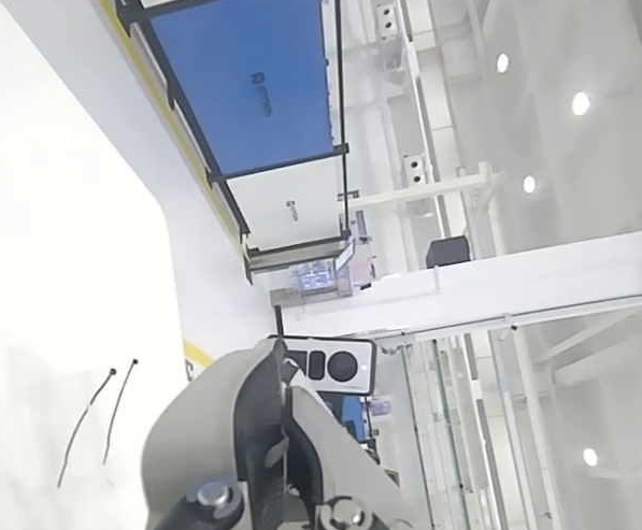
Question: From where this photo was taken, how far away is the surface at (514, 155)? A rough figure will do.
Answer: Somewhere near 470 cm.

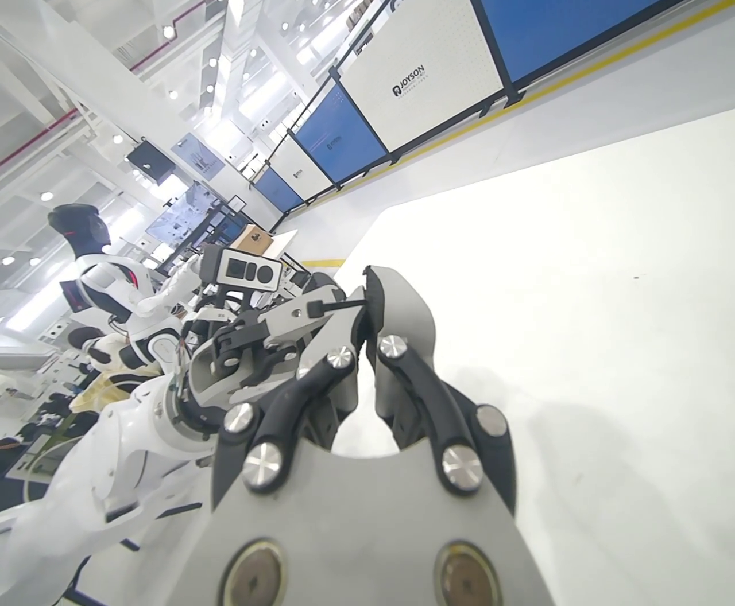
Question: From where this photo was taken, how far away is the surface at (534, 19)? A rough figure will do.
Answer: Somewhere near 173 cm.

